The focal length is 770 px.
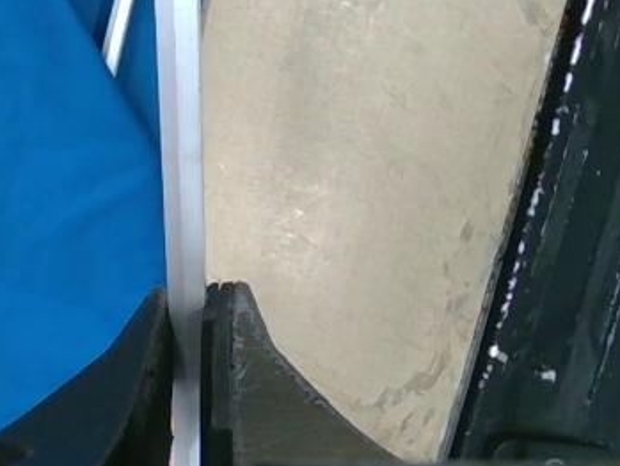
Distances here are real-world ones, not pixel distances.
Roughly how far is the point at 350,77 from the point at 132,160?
0.104 m

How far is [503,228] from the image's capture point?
366mm

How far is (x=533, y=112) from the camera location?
35.5cm

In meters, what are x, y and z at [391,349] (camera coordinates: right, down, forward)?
(0.037, 0.053, 0.362)

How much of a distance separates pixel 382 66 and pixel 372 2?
0.089ft

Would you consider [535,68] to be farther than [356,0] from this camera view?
Yes

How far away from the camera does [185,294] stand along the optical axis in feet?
0.416

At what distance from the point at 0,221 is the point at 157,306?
0.509 ft

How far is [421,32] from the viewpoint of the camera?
0.327 metres

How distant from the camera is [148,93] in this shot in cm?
27.3

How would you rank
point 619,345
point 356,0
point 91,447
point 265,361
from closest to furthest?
point 91,447 < point 265,361 < point 356,0 < point 619,345

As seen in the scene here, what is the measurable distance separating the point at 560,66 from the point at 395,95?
84mm

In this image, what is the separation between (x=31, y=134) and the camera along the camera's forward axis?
0.253 metres

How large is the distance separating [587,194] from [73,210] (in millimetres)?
238

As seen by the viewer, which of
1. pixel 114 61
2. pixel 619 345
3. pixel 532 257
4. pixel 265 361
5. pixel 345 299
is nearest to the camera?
pixel 265 361

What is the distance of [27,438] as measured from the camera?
8.0 centimetres

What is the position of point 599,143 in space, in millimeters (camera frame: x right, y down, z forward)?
(134, -42, 366)

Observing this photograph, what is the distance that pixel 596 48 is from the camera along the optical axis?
0.353m

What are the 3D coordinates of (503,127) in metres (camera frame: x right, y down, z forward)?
(0.087, -0.048, 0.352)

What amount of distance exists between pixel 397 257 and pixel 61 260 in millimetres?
150

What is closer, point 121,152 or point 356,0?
point 121,152

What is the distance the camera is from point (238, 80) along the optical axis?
1.003ft
